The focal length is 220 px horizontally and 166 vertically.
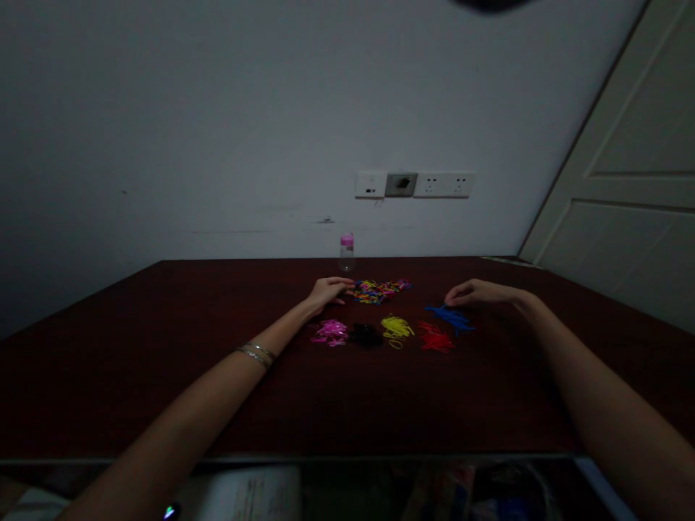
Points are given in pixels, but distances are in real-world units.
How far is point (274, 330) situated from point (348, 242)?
0.353 meters

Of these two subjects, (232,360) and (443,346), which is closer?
(232,360)

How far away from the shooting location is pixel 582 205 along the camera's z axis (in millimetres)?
626

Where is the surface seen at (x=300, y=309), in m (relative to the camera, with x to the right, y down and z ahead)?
(-0.081, 0.111, 0.380)

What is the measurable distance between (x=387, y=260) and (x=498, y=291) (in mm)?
406

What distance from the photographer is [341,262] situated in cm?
65.4

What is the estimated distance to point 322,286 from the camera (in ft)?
1.461

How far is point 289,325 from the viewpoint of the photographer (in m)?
0.352

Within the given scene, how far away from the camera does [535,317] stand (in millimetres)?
344

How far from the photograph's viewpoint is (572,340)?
31.3 cm

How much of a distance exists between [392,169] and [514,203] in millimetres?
399

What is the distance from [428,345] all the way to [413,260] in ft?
1.503

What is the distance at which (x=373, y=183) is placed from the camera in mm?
633

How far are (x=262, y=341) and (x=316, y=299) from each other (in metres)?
0.126

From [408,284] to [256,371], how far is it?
1.316 feet

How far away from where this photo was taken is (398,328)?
409 millimetres

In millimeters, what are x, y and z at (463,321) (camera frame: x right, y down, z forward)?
(214, 150, 434)

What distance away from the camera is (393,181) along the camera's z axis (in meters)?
0.631

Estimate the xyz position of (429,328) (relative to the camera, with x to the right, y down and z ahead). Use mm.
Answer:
(147, 163, 418)
